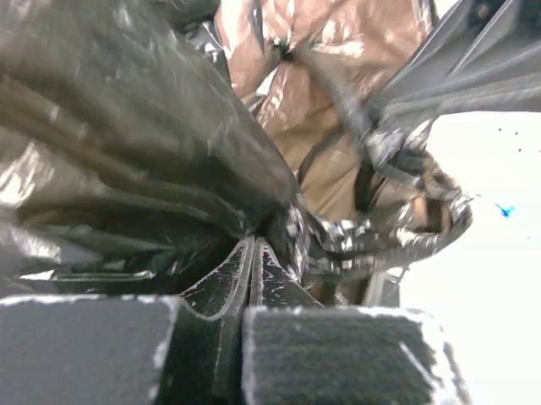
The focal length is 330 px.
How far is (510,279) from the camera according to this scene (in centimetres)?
73.5

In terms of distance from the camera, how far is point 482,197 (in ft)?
2.896

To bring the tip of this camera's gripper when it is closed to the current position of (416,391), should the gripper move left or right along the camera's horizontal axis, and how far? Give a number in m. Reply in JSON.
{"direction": "right", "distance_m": 0.019}

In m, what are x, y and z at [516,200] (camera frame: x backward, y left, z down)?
(-0.867, -0.656, -0.011)

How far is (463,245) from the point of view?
0.737 meters

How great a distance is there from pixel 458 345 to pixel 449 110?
0.574m

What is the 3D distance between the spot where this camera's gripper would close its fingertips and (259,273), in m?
0.051

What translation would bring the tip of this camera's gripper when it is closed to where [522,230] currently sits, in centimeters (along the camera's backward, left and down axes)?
(-72.1, -68.0, 5.2)

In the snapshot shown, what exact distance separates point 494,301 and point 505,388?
17.0cm

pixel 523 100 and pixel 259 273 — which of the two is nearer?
pixel 259 273

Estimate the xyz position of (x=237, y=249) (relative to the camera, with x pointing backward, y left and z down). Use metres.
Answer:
(-0.123, 0.012, 0.017)

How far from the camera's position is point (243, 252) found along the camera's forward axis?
0.119 m

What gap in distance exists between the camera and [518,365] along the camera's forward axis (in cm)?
60.2

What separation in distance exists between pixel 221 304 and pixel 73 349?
0.151ft

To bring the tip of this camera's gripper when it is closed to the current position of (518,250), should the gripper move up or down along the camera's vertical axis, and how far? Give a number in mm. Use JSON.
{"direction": "down", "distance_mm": 96}

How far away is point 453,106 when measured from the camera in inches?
5.78

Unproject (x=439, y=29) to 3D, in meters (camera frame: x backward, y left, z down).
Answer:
(-0.161, -0.084, -0.087)

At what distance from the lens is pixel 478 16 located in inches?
6.27

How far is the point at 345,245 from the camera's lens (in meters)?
0.160

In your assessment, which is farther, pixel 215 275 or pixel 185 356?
pixel 215 275

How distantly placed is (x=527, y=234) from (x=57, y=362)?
3.602ft

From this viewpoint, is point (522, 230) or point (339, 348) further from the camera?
point (522, 230)

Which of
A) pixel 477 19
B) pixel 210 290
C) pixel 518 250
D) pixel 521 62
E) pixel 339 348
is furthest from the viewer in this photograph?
pixel 518 250

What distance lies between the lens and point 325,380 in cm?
2.9

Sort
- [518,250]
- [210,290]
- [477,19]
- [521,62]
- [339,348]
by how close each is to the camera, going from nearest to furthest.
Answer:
[339,348], [210,290], [521,62], [477,19], [518,250]

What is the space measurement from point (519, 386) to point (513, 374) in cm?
1.9

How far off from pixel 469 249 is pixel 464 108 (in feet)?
2.328
